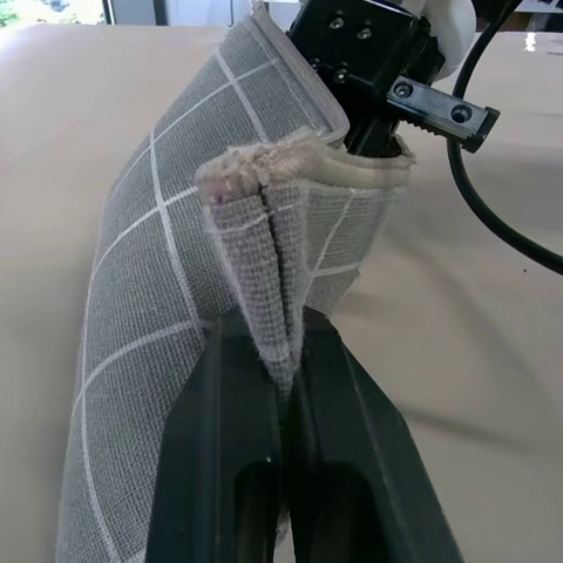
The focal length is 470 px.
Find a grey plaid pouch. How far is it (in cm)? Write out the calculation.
Location: (191, 249)
Edges: (60, 518), (323, 85)
Apparent span = √((323 − 60)² + (518 − 85)²) = 507 px
True span ≈ 12.6 cm
Distance from the camera = focal length × true span / apparent span = 470 × 12.6 / 507 = 11.7 cm
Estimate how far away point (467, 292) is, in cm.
18.6
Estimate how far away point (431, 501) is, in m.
0.056
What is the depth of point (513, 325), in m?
0.172
